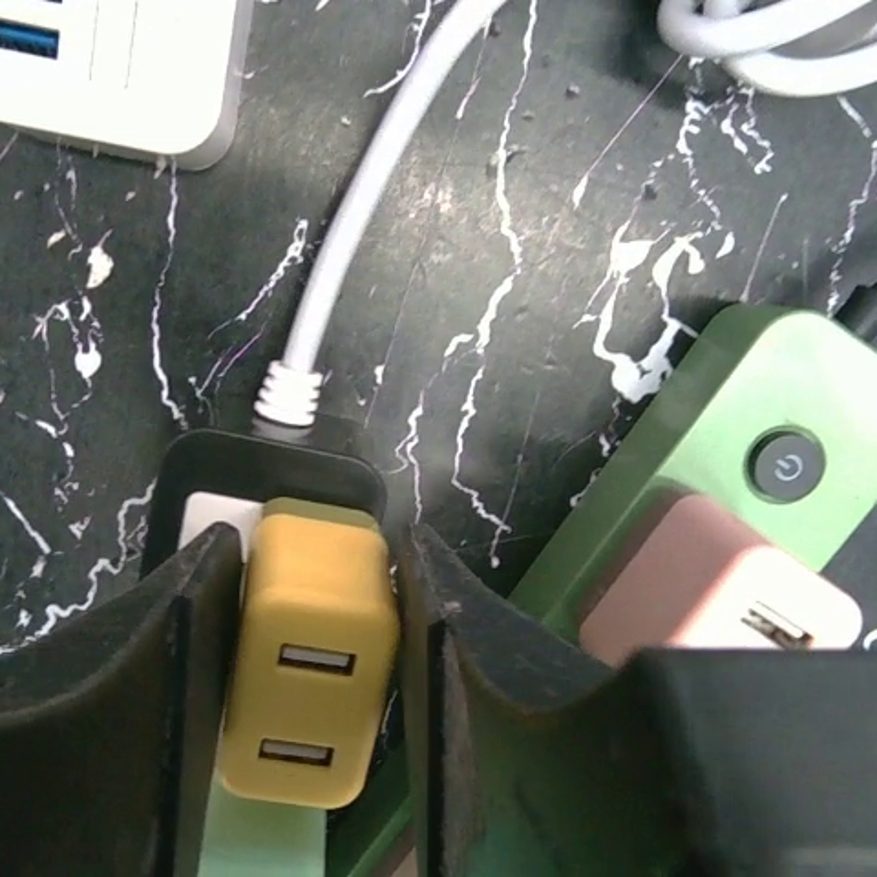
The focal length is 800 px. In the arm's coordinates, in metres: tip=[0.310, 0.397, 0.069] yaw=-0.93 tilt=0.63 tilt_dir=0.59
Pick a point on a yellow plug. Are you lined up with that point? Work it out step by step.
Yellow plug: at (311, 676)
Spot straight below the gripper: (314, 540)
Gap right in the image: about -0.001 m
Gap up in the image: about -0.013 m
Image right, in the arm's axes = (cos(yaw), sin(yaw)) = (cos(-0.93), sin(-0.93)) = (0.598, -0.802)
Image up, in the arm's axes = (-sin(yaw), cos(yaw)) = (0.802, 0.598)
Move = gap right * image right + gap up * image up = -0.001 * (0.598, -0.802) + (-0.013) * (0.802, 0.598) = (-0.011, -0.007) m
Target = tip + move = (0.310, 0.397) + (-0.011, -0.007) = (0.299, 0.390) m
Length of the move = sqrt((-0.011)^2 + (-0.007)^2) = 0.013 m
Lined up (within 0.02 m)? 0.013 < 0.02, so yes
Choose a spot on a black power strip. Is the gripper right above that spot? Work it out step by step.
Black power strip: at (265, 461)
Spot straight below the gripper: (314, 540)
Gap right in the image: about -0.009 m
Gap up in the image: about 0.011 m
Image right, in the arm's axes = (cos(yaw), sin(yaw)) = (cos(-0.93), sin(-0.93)) = (0.598, -0.802)
Image up, in the arm's axes = (-sin(yaw), cos(yaw)) = (0.802, 0.598)
Move = gap right * image right + gap up * image up = -0.009 * (0.598, -0.802) + 0.011 * (0.802, 0.598) = (0.003, 0.014) m
Target = tip + move = (0.310, 0.397) + (0.003, 0.014) = (0.313, 0.411) m
Length of the move = sqrt(0.003^2 + 0.014^2) = 0.014 m
Lined up (within 0.02 m)? 0.014 < 0.02, so yes
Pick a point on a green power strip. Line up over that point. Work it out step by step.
Green power strip: at (750, 421)
Spot straight below the gripper: (314, 540)
Gap right in the image: about 0.095 m
Gap up in the image: about 0.017 m
Image right, in the arm's axes = (cos(yaw), sin(yaw)) = (cos(-0.93), sin(-0.93)) = (0.598, -0.802)
Image up, in the arm's axes = (-sin(yaw), cos(yaw)) = (0.802, 0.598)
Move = gap right * image right + gap up * image up = 0.095 * (0.598, -0.802) + 0.017 * (0.802, 0.598) = (0.070, -0.066) m
Target = tip + move = (0.310, 0.397) + (0.070, -0.066) = (0.380, 0.331) m
Length of the move = sqrt(0.070^2 + (-0.066)^2) = 0.096 m
Lined up to begin with (within 0.02 m)? 0.096 >= 0.02, so no
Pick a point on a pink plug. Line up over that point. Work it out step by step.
Pink plug: at (713, 585)
Spot straight below the gripper: (314, 540)
Gap right in the image: about 0.067 m
Gap up in the image: about -0.001 m
Image right, in the arm's axes = (cos(yaw), sin(yaw)) = (cos(-0.93), sin(-0.93)) = (0.598, -0.802)
Image up, in the arm's axes = (-sin(yaw), cos(yaw)) = (0.802, 0.598)
Move = gap right * image right + gap up * image up = 0.067 * (0.598, -0.802) + (-0.001) * (0.802, 0.598) = (0.039, -0.054) m
Target = tip + move = (0.310, 0.397) + (0.039, -0.054) = (0.349, 0.343) m
Length of the move = sqrt(0.039^2 + (-0.054)^2) = 0.067 m
Lined up to begin with (within 0.02 m)? 0.067 >= 0.02, so no
